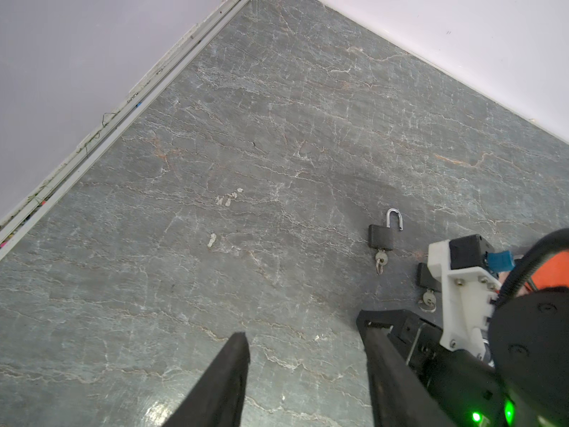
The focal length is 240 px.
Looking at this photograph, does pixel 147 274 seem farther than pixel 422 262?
No

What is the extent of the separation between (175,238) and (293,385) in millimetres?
199

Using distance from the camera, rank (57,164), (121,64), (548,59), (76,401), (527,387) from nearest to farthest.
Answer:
1. (527,387)
2. (76,401)
3. (57,164)
4. (121,64)
5. (548,59)

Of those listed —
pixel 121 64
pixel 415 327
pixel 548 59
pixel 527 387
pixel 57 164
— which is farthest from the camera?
pixel 548 59

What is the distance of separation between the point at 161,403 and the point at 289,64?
450mm

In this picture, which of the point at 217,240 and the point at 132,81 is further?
the point at 132,81

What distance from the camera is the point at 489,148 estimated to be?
1.310 ft

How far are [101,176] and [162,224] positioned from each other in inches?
3.65

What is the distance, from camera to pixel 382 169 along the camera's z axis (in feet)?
1.167

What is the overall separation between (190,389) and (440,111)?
52.9 cm

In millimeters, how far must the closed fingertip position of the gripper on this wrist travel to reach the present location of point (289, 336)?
191

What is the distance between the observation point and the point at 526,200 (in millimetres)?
373

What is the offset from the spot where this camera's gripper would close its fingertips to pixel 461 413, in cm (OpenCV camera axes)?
(10.4, 6.8, 4.9)

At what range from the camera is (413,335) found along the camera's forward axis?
0.552 ft

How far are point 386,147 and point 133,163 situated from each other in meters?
0.357

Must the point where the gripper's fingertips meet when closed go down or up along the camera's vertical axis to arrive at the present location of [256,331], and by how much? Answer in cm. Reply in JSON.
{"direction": "down", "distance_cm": 7.1}

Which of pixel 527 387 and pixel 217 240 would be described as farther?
pixel 217 240

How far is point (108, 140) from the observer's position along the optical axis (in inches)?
12.58

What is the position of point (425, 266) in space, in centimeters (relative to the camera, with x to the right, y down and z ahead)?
(18.7, 6.6, 30.4)

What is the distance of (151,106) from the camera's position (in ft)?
1.119

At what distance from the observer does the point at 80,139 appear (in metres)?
0.303

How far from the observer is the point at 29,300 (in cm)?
25.6

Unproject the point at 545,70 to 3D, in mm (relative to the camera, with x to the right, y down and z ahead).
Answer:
(473, -242, 394)

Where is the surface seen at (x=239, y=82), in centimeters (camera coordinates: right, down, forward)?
(-6.8, -18.9, 37.4)

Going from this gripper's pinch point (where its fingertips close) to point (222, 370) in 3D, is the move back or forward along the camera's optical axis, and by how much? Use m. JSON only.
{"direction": "back", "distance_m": 0.021}

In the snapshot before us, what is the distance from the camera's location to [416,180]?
14.07 inches

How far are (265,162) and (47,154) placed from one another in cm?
24.1
